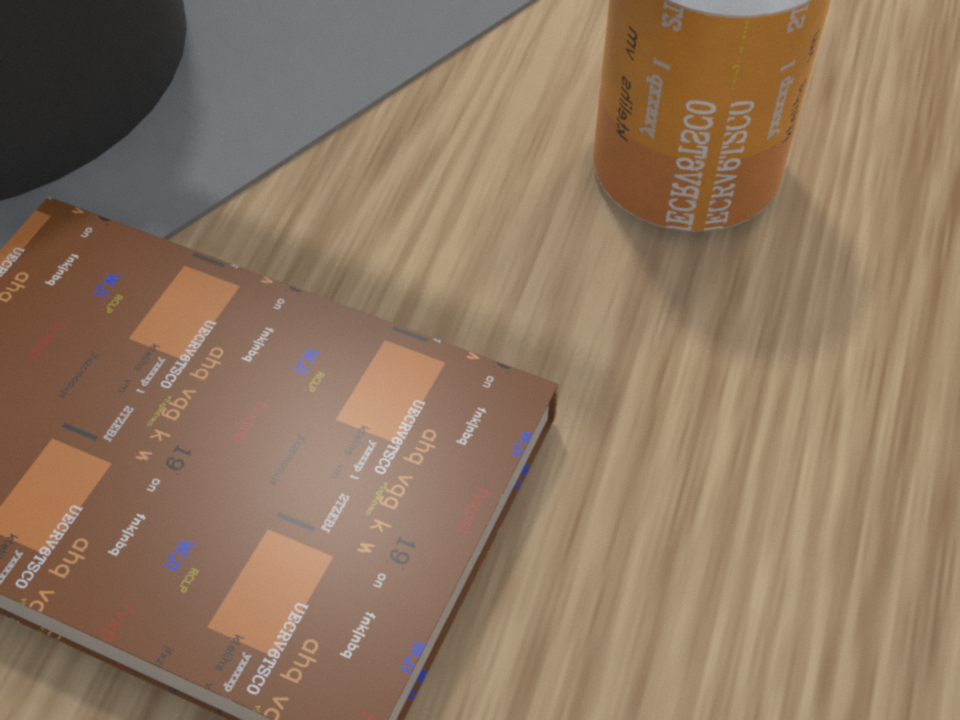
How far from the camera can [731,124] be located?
1.453ft

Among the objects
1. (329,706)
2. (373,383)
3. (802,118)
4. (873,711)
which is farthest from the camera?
(802,118)

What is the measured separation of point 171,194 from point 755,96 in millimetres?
223

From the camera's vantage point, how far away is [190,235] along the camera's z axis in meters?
0.491

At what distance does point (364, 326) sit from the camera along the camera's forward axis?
0.436 metres

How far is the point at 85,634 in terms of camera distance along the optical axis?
379 millimetres

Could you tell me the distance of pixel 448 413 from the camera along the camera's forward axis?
415mm

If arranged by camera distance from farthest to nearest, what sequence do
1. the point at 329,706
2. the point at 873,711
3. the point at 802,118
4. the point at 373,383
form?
1. the point at 802,118
2. the point at 373,383
3. the point at 873,711
4. the point at 329,706

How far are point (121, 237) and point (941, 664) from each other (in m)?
0.307

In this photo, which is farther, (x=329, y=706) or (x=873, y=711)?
(x=873, y=711)

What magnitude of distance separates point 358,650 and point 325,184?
20.7 cm

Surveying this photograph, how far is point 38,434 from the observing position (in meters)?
0.410

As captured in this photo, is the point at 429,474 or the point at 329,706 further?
the point at 429,474

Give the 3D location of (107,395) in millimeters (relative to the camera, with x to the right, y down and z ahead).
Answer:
(-121, 12, 419)

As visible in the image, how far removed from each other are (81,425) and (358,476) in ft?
0.300

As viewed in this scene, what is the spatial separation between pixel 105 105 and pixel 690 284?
234 mm

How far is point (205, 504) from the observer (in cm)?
39.6

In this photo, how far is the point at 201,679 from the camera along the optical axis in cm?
36.3

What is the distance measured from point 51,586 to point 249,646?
0.206ft

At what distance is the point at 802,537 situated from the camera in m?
0.416

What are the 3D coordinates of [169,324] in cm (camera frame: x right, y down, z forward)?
(-10.5, -1.2, 43.6)

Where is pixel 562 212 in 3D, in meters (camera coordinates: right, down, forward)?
(0.032, -0.057, 0.499)
